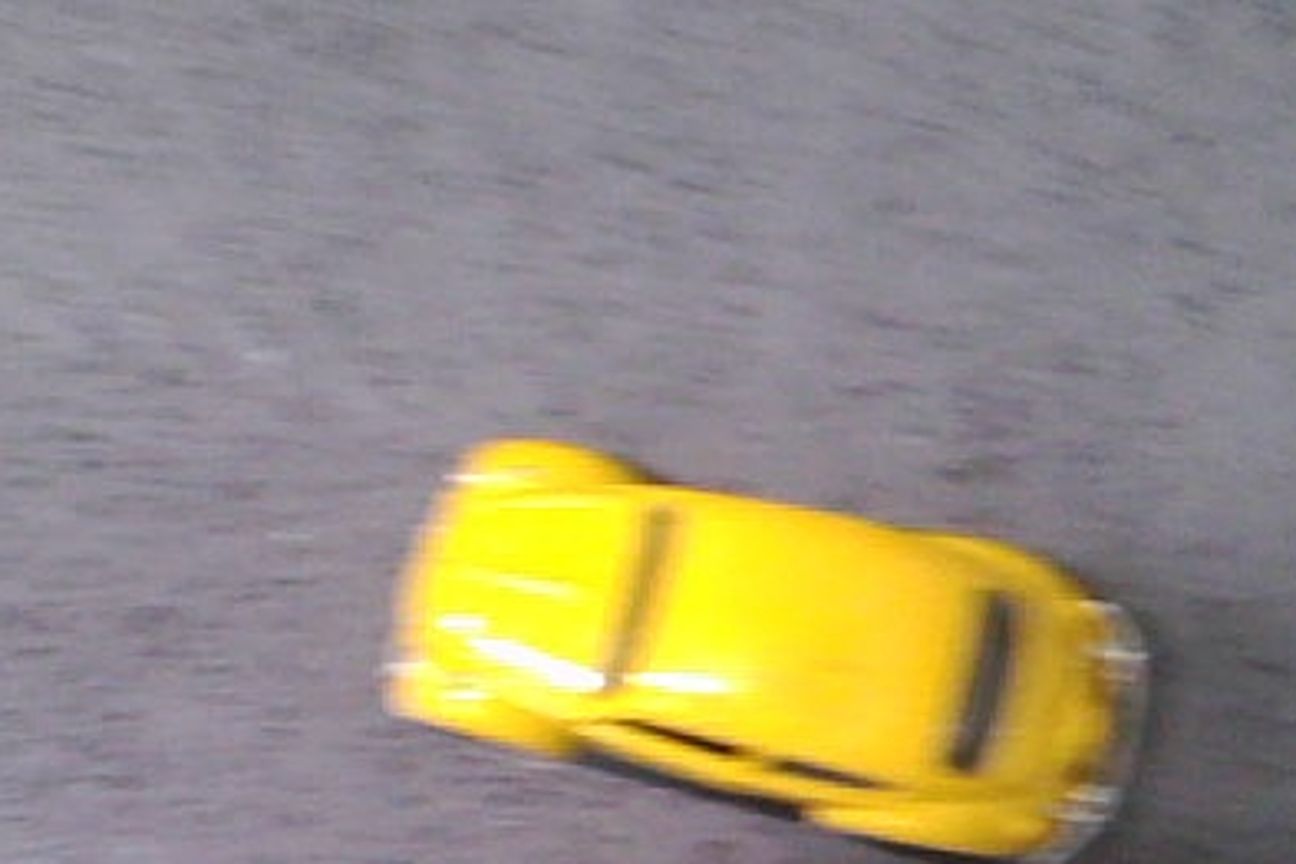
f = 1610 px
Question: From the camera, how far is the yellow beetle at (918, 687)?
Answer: Estimated at 22.4cm.

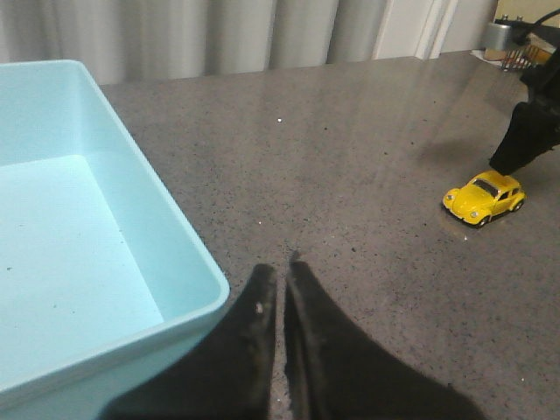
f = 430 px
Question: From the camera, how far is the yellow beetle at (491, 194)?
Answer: Estimated at 46.3cm.

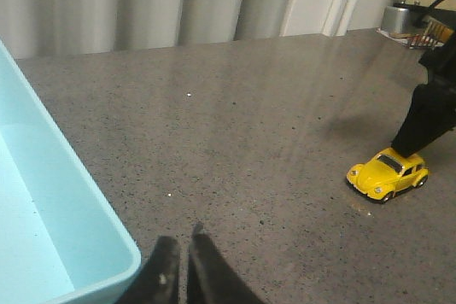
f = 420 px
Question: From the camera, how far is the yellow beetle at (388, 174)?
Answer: Estimated at 44.9cm.

